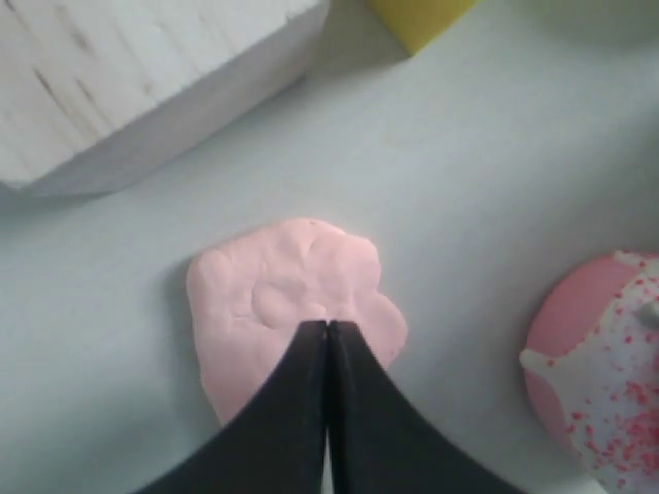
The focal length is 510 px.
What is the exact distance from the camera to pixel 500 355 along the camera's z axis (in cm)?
15.9

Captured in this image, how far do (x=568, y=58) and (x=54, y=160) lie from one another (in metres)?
0.142

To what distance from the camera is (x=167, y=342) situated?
147mm

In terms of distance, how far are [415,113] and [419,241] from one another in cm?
3.8

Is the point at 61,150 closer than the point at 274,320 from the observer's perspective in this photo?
Yes

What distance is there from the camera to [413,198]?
15.2cm

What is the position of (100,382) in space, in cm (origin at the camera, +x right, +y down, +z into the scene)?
(-6.5, 4.5, 14.6)

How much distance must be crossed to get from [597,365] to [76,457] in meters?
0.144

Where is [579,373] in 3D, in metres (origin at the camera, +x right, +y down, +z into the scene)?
(0.063, 0.038, 0.129)

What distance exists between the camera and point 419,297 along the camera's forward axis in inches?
6.09

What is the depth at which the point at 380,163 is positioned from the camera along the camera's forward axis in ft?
0.492

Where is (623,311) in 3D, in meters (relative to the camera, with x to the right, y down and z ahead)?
(0.073, 0.021, 0.126)

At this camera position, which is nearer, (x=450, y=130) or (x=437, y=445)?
(x=437, y=445)

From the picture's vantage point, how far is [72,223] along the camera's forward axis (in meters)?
0.142

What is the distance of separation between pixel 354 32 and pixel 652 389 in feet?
0.391

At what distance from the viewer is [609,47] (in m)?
0.155

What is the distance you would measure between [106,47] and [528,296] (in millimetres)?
134

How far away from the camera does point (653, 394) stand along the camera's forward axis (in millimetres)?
120

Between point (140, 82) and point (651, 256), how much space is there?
0.137 metres

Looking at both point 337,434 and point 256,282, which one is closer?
point 337,434

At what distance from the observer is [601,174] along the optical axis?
0.518 ft
